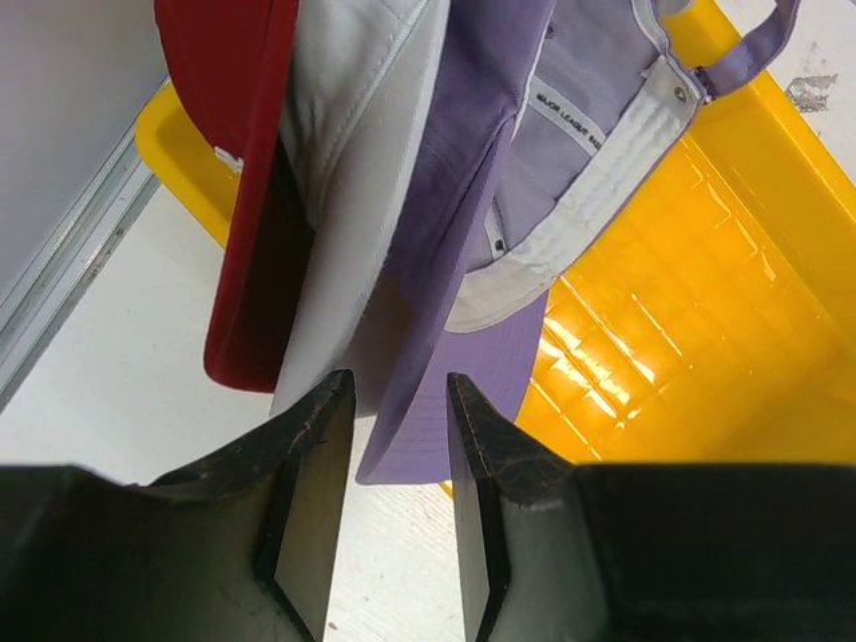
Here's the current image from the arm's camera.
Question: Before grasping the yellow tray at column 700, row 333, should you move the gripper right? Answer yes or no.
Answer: Yes.

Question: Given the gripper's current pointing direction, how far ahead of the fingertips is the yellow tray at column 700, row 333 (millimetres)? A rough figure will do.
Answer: 116 mm.

